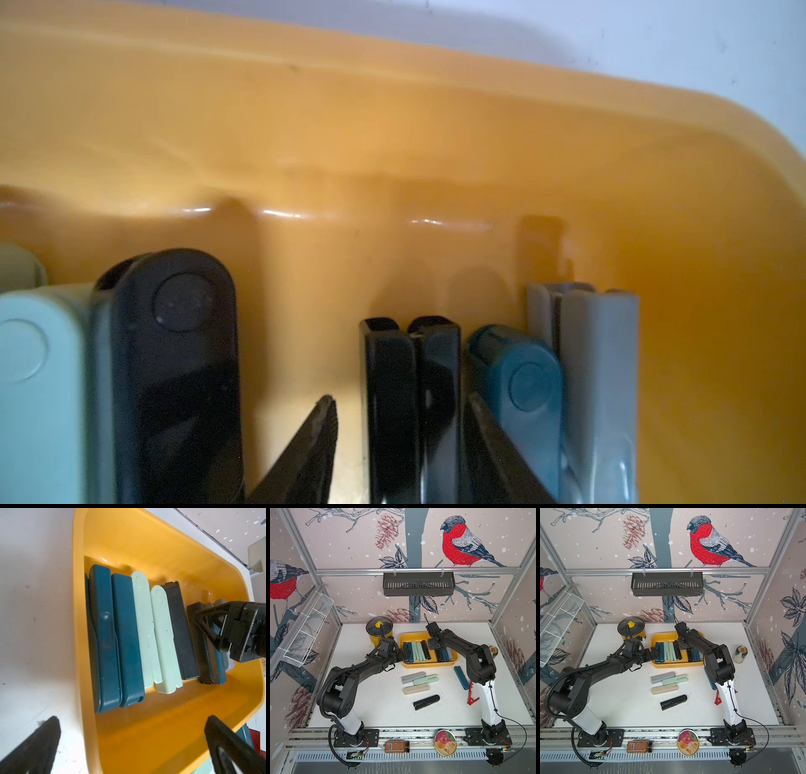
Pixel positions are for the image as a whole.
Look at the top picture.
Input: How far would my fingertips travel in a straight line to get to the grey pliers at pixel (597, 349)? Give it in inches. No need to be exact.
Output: Approximately 3 in
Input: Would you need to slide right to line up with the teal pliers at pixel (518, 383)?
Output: Yes
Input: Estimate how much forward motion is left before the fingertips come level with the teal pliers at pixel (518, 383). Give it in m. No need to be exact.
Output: Approximately 0.01 m
